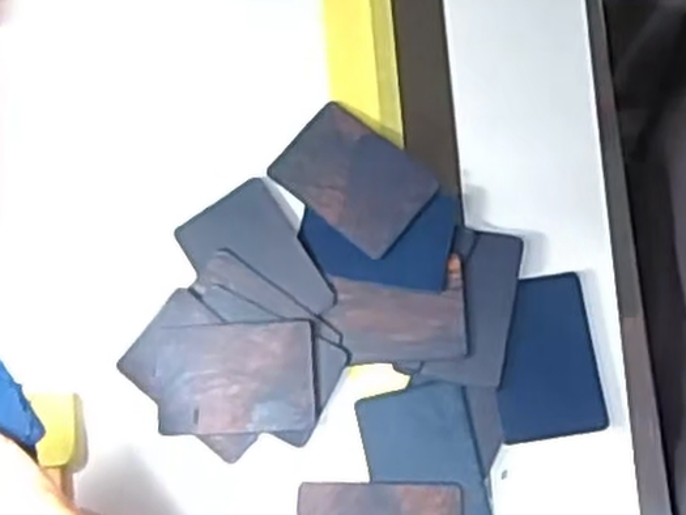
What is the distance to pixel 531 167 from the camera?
1.071 feet

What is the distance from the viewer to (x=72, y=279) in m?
0.326

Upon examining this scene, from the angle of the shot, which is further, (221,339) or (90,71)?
(90,71)

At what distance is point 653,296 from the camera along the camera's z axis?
0.335 m

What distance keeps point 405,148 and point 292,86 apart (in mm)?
46

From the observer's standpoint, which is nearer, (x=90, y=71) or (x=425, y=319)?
(x=425, y=319)

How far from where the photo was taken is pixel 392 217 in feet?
1.034

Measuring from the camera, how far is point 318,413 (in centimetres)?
30.6

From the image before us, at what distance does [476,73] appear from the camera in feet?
1.099

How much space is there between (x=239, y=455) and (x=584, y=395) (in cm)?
11.2

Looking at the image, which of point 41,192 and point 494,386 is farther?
point 41,192

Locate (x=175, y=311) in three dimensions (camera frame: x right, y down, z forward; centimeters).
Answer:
(-5.5, 1.8, 31.5)

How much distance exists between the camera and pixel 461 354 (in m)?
0.303

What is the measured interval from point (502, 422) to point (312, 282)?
7.6 centimetres

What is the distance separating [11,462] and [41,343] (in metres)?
0.082

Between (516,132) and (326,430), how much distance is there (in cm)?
12.1

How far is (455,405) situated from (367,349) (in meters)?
0.033

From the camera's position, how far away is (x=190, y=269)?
32.1cm

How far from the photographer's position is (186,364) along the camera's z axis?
1.020 ft

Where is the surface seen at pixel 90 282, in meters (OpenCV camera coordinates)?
(-0.085, 0.009, 0.325)

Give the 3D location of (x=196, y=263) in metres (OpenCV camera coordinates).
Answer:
(-0.049, 0.002, 0.321)
